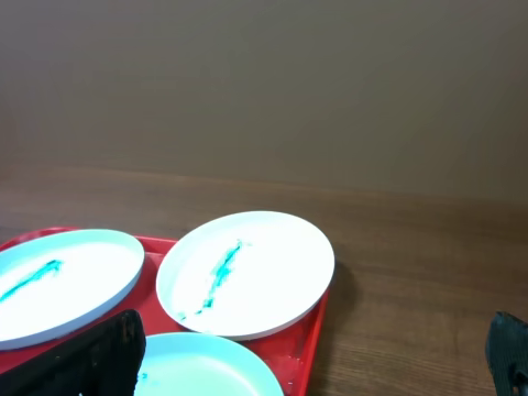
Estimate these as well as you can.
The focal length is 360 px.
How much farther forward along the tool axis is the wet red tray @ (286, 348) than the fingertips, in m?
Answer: 0.155 m
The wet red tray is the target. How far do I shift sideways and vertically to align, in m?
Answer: 0.026 m to the left, then 0.178 m down
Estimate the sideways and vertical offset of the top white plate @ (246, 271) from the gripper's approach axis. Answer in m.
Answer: 0.077 m to the left, then 0.166 m down
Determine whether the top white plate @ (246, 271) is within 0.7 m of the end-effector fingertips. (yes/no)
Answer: Yes
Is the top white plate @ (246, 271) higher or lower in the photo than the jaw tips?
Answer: Higher
